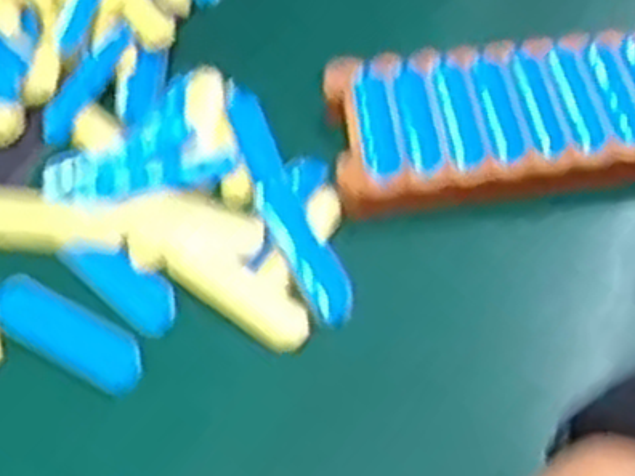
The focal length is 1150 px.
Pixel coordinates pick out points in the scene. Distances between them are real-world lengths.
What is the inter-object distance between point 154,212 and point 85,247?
0.028 m

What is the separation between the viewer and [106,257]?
1.393ft

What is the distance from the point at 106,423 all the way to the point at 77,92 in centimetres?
15.9

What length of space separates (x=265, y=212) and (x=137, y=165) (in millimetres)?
61

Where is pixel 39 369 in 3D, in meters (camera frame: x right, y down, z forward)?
(-0.093, 0.044, 0.404)

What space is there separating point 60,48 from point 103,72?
1.19 inches

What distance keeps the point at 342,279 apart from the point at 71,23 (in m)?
0.202

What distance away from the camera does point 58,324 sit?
0.402 m

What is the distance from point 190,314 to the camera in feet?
1.342

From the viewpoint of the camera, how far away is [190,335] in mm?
406

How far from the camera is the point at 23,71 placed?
0.507 metres

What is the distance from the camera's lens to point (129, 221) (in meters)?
0.432

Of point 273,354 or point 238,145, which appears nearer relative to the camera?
point 273,354

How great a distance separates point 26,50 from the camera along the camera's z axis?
0.517 meters

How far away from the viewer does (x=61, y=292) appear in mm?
420

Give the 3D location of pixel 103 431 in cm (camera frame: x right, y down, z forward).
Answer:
(-7.1, 6.4, 39.7)

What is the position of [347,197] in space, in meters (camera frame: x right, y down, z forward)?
(0.011, -0.015, 0.426)

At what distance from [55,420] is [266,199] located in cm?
10.6

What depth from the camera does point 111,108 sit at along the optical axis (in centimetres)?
48.5
